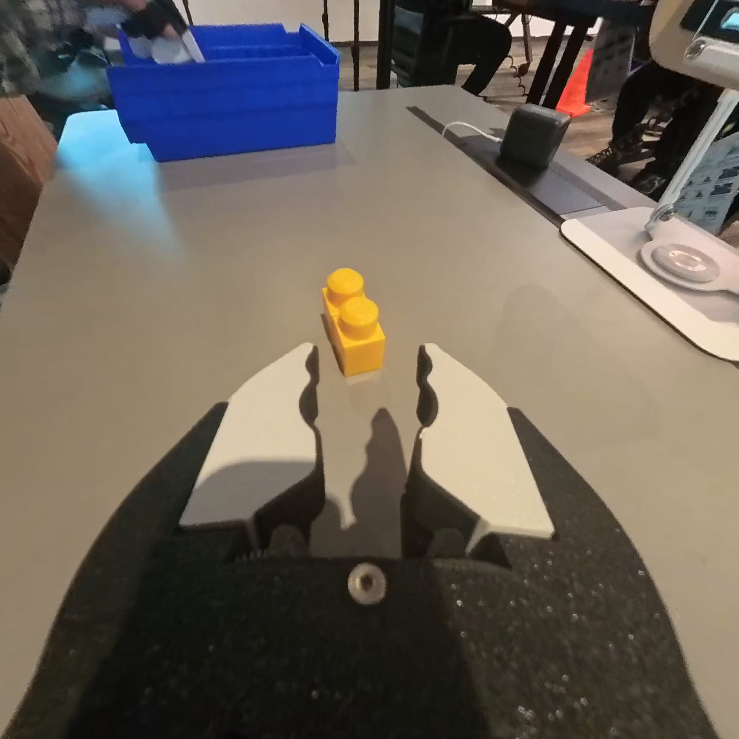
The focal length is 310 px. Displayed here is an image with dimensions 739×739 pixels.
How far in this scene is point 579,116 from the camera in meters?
2.888

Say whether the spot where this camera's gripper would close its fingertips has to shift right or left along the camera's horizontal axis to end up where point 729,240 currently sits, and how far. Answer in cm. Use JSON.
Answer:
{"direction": "right", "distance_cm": 202.5}

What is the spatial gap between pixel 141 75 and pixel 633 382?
0.602 metres

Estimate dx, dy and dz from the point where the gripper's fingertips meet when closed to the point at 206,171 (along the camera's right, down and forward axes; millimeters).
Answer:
(-226, -264, 285)

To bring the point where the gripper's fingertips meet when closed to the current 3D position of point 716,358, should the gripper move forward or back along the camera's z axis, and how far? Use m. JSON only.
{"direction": "forward", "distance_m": 0.128}

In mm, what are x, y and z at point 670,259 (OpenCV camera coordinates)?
(323, -118, 332)

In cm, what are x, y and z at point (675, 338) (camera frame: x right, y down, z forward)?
(28.0, -2.8, 28.3)

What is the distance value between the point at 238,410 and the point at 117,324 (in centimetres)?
26.0

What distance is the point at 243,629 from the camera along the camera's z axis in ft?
0.144

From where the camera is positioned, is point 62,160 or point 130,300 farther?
point 62,160

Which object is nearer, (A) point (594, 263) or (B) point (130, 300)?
(B) point (130, 300)

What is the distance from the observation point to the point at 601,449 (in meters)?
0.220

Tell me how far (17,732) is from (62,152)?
0.671 m

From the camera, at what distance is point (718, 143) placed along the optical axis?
3.825 feet

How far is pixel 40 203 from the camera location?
1.210ft

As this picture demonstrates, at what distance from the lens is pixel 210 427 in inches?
3.28

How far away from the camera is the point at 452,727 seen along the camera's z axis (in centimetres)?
3.7

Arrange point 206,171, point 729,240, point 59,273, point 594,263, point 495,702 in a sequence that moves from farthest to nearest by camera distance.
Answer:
point 729,240
point 206,171
point 594,263
point 59,273
point 495,702

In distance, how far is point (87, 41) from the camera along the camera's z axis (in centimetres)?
37.1

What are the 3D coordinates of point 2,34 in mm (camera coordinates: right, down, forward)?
(-354, -324, 299)

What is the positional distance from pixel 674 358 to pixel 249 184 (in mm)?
509

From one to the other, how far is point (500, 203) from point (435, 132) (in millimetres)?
241

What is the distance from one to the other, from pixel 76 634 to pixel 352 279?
8.35 inches

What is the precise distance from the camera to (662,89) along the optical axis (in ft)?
5.698

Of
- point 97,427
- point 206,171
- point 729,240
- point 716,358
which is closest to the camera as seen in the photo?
point 97,427

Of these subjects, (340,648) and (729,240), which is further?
(729,240)

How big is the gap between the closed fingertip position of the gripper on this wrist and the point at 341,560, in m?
0.101
